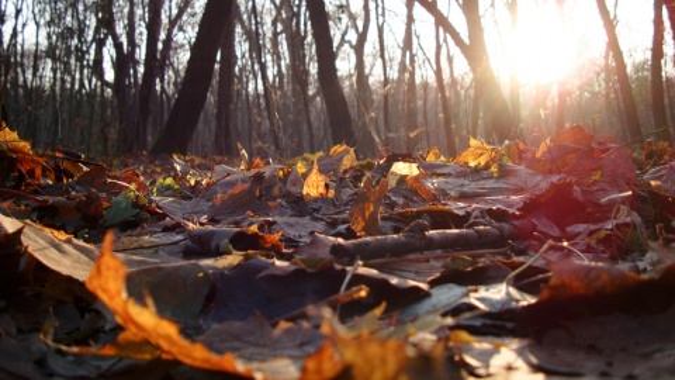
> Find the true width of the small stick. [mm]
17 mm
> From the image, estimate how long the small stick really is. [mm]
191 mm
> What's the length of the vector from the small stick located at (x=432, y=241) to the maple leaf located at (x=367, y=209)? [mm]
86 mm
> please estimate depth for the maple leaf located at (x=367, y=209)
[mm]
838 mm
